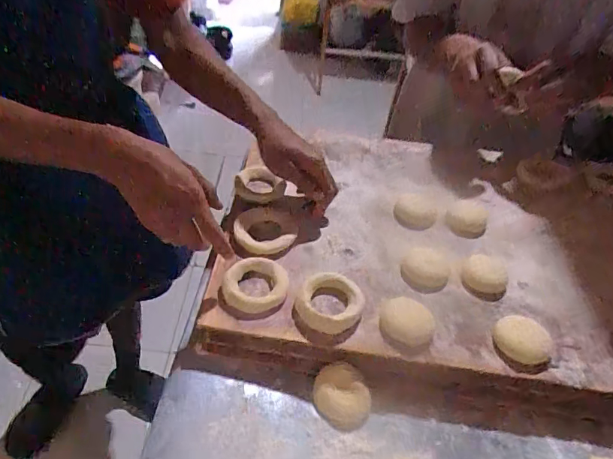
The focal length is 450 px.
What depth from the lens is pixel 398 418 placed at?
1.558ft

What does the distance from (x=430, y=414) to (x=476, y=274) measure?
0.580 ft

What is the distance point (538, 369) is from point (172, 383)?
38.1 centimetres

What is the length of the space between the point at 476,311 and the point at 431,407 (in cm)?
12.5

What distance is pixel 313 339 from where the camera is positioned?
483 millimetres

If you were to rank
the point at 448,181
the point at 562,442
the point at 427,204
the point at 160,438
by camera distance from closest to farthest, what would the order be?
1. the point at 160,438
2. the point at 562,442
3. the point at 427,204
4. the point at 448,181

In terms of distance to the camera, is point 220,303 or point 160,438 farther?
point 220,303

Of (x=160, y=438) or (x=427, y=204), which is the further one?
(x=427, y=204)

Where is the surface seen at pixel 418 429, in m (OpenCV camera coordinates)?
(0.113, 0.203, 0.469)

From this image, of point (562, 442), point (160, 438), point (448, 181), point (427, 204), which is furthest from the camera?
point (448, 181)

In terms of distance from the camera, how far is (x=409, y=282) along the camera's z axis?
54.8 cm

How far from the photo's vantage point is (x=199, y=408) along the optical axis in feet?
1.467

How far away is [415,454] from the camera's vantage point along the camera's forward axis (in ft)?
1.468

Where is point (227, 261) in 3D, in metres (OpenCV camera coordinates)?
(-0.090, 0.036, 0.505)

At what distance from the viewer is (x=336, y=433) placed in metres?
0.457

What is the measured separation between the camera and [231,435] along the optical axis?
439 mm

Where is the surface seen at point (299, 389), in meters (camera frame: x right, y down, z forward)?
(-0.008, 0.169, 0.476)

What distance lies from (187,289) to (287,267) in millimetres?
122

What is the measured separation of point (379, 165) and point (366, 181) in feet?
0.175

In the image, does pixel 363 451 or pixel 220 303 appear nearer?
pixel 363 451

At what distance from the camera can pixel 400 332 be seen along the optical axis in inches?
19.77

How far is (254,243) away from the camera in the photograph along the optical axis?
22.32 inches

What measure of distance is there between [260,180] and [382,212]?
0.589 feet
